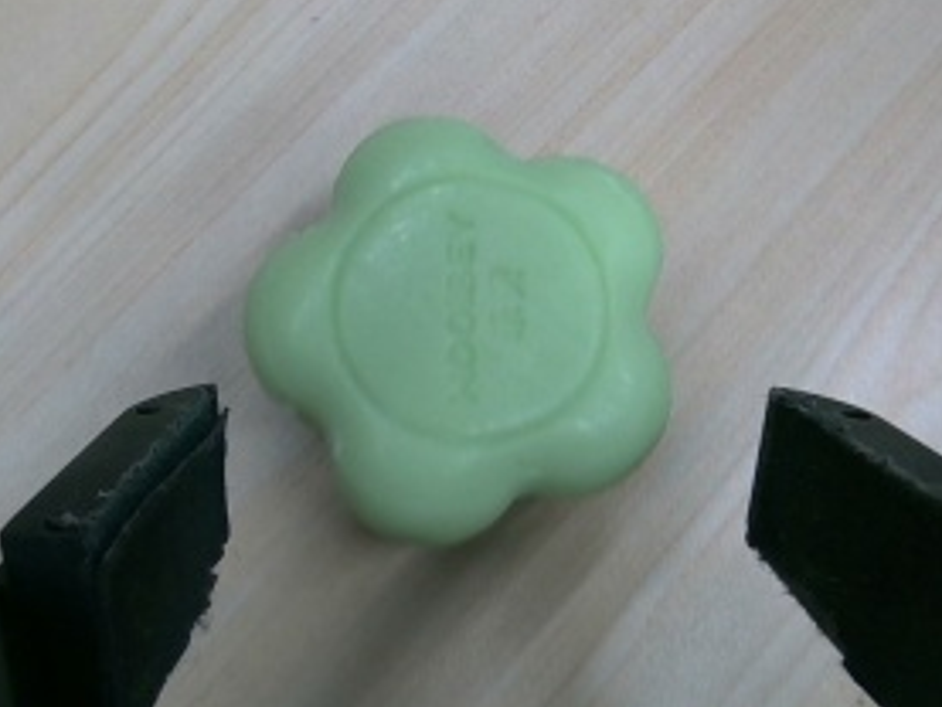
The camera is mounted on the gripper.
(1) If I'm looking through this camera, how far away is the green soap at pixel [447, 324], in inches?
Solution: Looks like 4.0 in.
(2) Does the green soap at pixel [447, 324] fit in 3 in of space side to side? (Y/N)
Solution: Y
